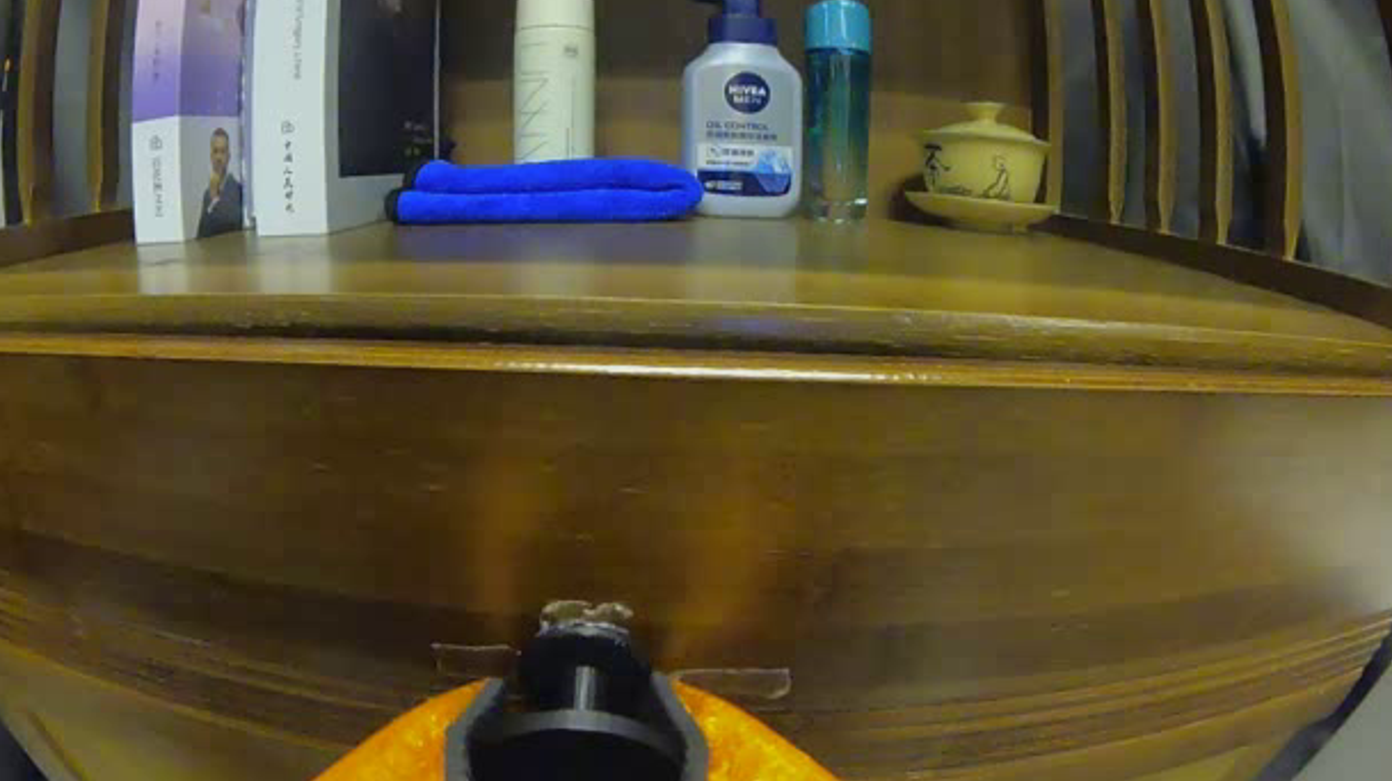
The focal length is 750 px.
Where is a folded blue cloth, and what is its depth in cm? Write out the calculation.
Location: (547, 192)
Endpoints: (400, 193), (702, 188)
Apparent size = √((702 − 400)² + (193 − 188)²) = 302 px
Real size ≈ 13.3 cm
Distance from the camera = focal length × real size ÷ apparent size = 750 × 13.3 ÷ 302 = 33.0 cm
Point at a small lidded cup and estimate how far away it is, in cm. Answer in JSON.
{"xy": [986, 160], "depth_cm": 34.5}
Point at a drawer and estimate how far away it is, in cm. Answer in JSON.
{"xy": [645, 526], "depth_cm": 14.0}
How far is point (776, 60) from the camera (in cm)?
33.4
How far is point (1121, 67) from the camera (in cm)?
30.7
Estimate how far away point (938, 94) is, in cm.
43.1
